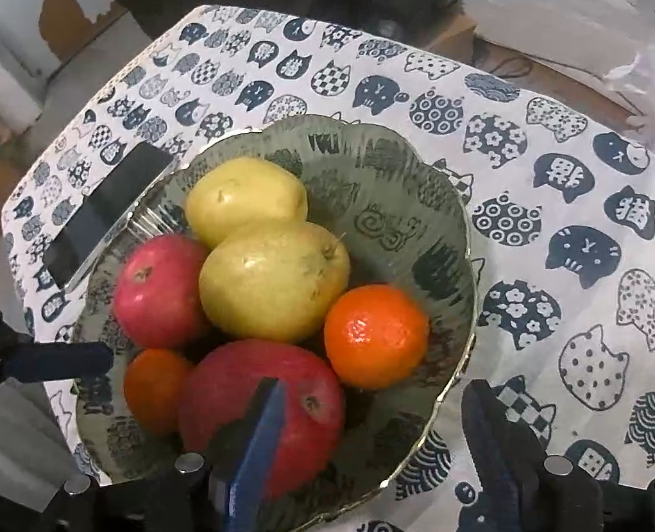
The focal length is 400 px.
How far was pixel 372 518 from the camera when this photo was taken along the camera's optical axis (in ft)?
0.50

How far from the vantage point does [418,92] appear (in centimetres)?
26.4

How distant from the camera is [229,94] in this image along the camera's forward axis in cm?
36.1

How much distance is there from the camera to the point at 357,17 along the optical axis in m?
0.71

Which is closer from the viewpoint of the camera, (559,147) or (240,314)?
(240,314)

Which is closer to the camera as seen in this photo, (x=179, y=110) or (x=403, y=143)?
(x=403, y=143)

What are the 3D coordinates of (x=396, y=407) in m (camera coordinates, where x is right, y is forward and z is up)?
(0.032, 0.179, -0.068)

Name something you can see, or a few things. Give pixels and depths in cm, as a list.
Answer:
- desk (645,323): 15.1 cm

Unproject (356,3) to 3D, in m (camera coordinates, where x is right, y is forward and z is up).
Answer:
(0.043, 0.685, 0.541)

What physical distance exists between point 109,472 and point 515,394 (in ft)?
0.69

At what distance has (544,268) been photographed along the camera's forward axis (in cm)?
18.2

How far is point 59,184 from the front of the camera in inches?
15.28

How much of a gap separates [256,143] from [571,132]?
210mm

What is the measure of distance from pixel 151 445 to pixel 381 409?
14.3 cm

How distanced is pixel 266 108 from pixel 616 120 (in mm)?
702

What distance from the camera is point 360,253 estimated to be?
0.24 metres

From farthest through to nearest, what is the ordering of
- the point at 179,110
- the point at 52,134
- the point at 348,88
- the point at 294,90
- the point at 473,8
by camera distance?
the point at 52,134 > the point at 473,8 > the point at 179,110 > the point at 294,90 > the point at 348,88

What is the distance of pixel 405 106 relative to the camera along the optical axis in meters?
0.27
